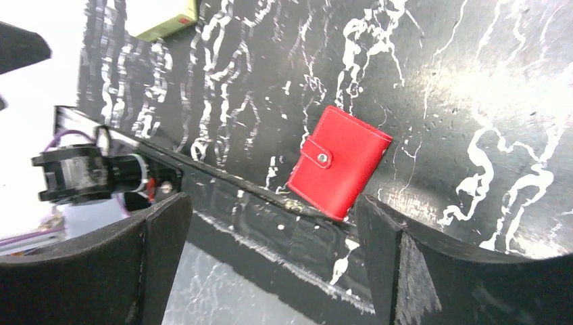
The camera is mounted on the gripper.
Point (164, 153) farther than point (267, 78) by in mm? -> 110 millimetres.
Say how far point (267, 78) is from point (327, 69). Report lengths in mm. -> 81 millimetres.
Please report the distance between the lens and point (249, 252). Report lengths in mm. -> 405 millimetres.
